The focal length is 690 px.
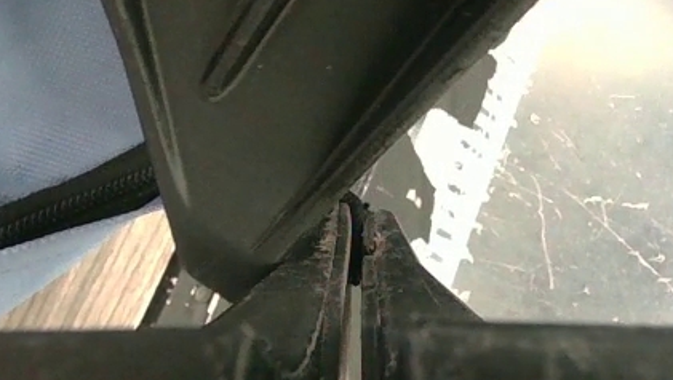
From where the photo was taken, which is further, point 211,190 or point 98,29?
point 98,29

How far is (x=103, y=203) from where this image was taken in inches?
7.25

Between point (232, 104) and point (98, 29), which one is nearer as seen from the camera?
point (232, 104)

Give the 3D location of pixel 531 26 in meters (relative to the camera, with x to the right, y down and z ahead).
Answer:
(0.103, -0.086, 0.355)

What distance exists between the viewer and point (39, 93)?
17.3 cm

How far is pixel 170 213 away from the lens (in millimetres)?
110

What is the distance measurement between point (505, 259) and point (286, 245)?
262mm

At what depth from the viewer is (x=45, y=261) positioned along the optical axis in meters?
0.181

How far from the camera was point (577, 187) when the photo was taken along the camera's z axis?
37.8 cm

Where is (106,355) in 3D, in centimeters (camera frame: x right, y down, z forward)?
(-1.1, 0.8, 3.5)

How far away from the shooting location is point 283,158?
0.102 metres

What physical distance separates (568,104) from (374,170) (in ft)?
0.442

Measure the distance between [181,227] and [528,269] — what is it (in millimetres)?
282

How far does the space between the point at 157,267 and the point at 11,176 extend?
0.298 ft

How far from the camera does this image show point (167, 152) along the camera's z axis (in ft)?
0.339

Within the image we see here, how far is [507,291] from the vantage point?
352 millimetres

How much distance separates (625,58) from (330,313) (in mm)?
366

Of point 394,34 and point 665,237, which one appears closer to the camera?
point 394,34

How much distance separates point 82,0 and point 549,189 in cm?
26.7

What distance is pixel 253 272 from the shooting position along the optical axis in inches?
4.38

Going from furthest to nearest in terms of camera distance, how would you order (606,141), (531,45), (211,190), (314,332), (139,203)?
(606,141) > (531,45) > (139,203) > (211,190) > (314,332)

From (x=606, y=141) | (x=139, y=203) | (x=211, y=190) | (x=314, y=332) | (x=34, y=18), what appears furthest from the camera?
(x=606, y=141)

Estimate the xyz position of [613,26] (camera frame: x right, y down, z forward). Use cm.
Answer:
(16.2, -9.6, 39.1)
